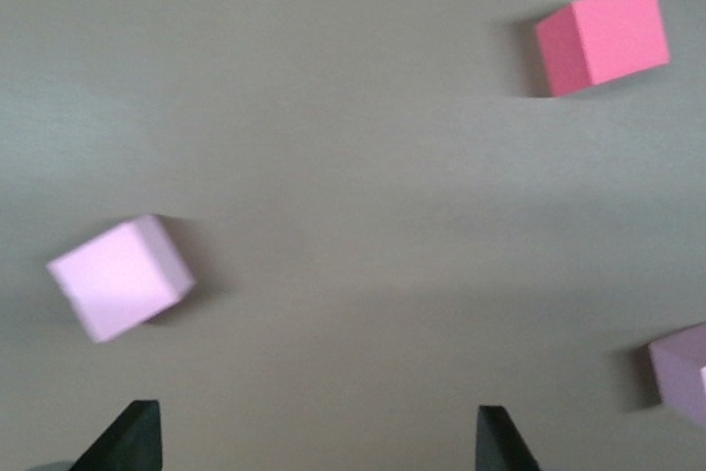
Operator: If someone blew on the pink cube at 605,36 from the side facing the middle of the photo, which way would it drift in the image, left or right?
Robot: right
Operator: Does the pink cube at 605,36 lie within pixel columns 0 to width / 2?
Robot: no
